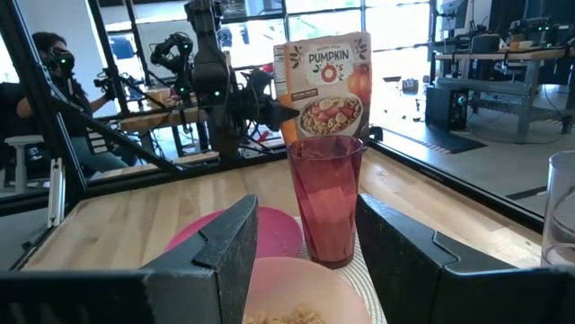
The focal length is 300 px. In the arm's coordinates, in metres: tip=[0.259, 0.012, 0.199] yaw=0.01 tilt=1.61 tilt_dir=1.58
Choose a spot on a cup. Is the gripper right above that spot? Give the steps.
Cup: at (325, 198)
Spot straight below the gripper: below the image
Gap right in the image ≈ 0.019 m
Gap up in the image ≈ 0.206 m
Image right, in the arm's axes = (cos(yaw), sin(yaw)) = (cos(0.01), sin(0.01)) = (1.000, 0.010)
Image up, in the arm's axes = (-sin(yaw), cos(yaw)) = (-0.010, 1.000)
Move = gap right × image right + gap up × image up = 0.019 × (1.000, 0.010) + 0.206 × (-0.010, 1.000) = (0.017, 0.206) m
New position = tip + move = (0.259, 0.012) + (0.017, 0.206) = (0.276, 0.218) m
Distance to move = √(0.017² + 0.206²) = 0.207 m
Lined up (within 0.02 m)? 0.207 ≥ 0.02, so no
